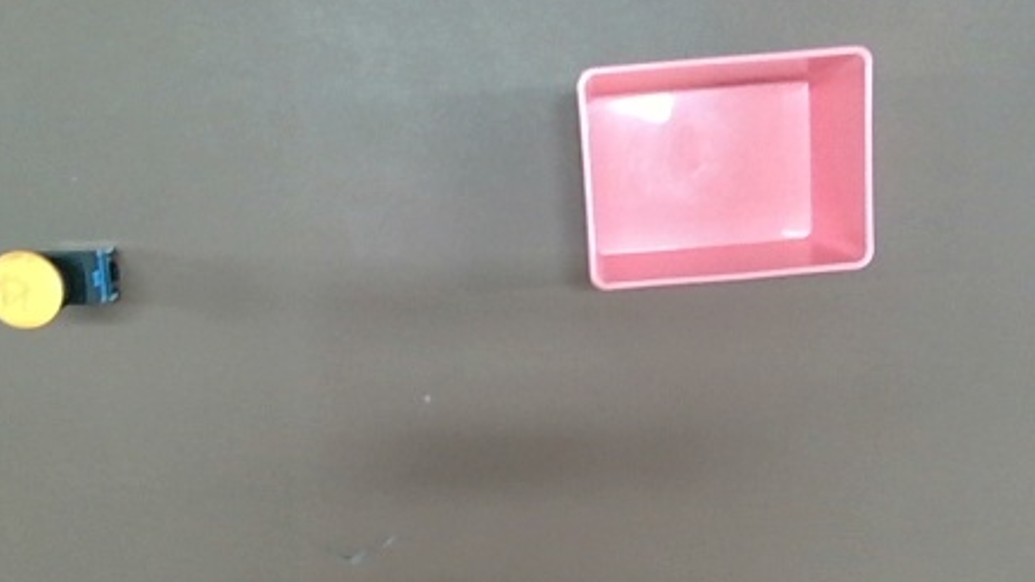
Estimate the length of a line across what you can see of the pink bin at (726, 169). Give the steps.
Physical span ~ 15.2 cm
Edges: (584, 179), (869, 157)
Span in the image = sqrt((869 - 584)**2 + (179 - 157)**2) = 286 px
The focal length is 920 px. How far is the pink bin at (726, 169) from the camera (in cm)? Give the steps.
Distance = focal length * physical span / span in the image = 920 * 15.2 / 286 = 48.9 cm
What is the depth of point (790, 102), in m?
0.515
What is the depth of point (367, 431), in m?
0.551
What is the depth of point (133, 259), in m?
0.529
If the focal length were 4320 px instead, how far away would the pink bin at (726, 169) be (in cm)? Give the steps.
Distance = focal length * physical span / span in the image = 4320 * 15.2 / 286 = 229.6 cm
